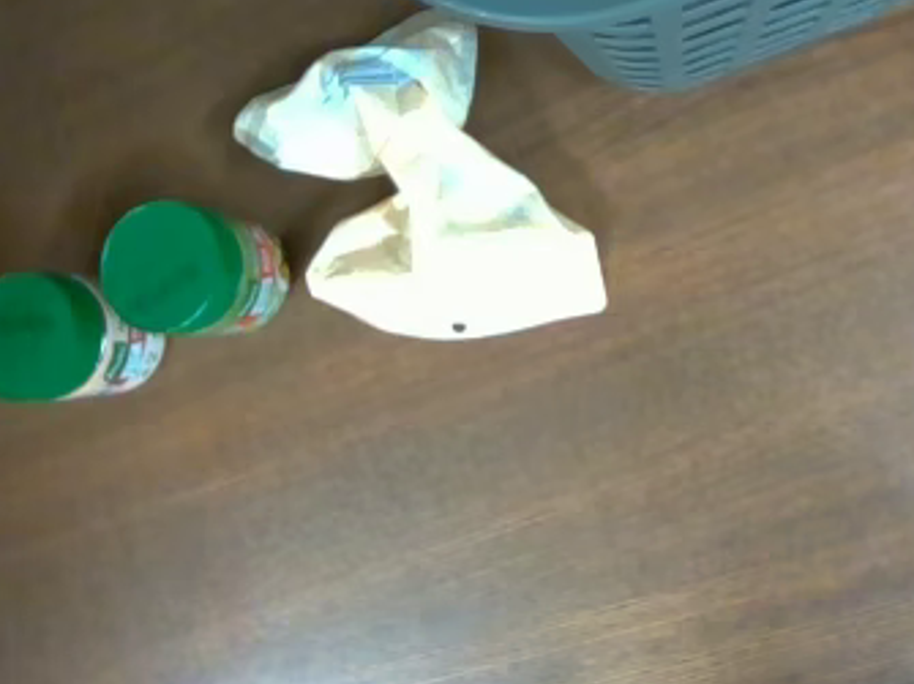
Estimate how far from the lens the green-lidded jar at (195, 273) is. 43.1 cm or so.
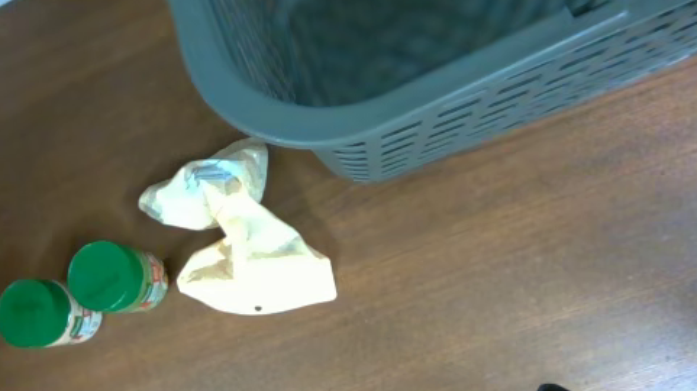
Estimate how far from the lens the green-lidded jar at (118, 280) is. 43.0 cm or so.
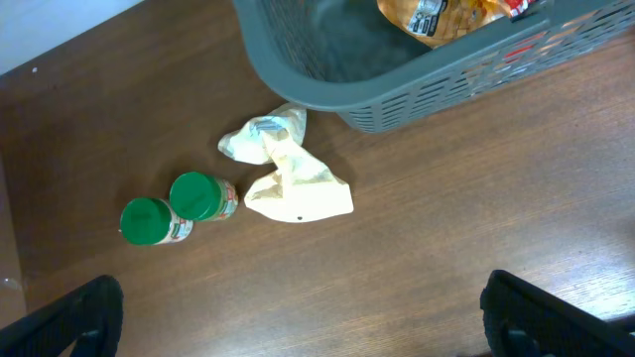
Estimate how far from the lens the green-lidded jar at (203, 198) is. 43.1 cm or so.
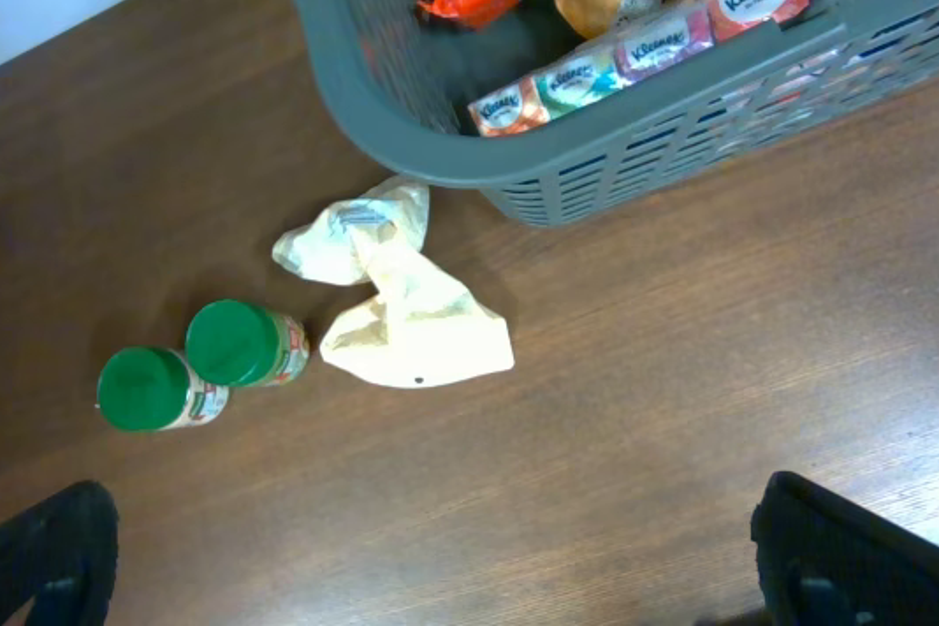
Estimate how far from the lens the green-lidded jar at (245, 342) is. 42.8 cm or so.
